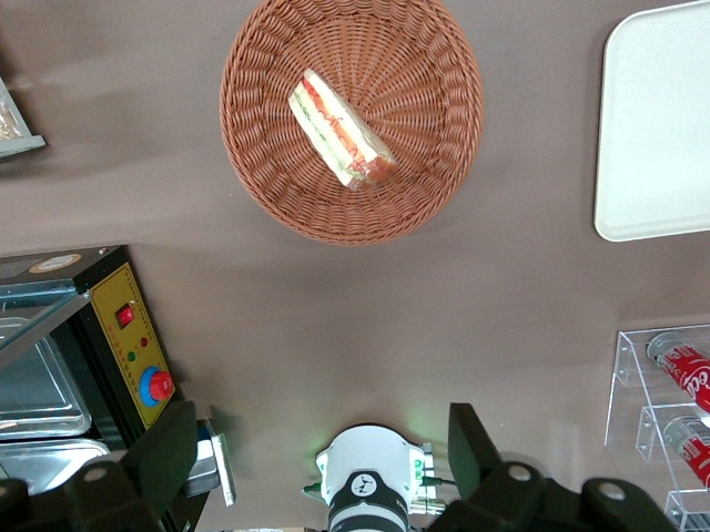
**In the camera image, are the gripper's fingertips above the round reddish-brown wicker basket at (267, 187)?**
No.

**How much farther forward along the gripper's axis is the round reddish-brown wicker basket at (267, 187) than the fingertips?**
0.387 m.

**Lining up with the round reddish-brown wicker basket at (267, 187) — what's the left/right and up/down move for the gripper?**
Left by 0.096 m and up by 0.093 m.

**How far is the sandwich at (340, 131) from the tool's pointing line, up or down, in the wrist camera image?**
Up by 0.148 m.

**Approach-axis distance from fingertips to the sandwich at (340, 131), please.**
0.306 m.

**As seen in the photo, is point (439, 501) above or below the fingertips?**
Below.

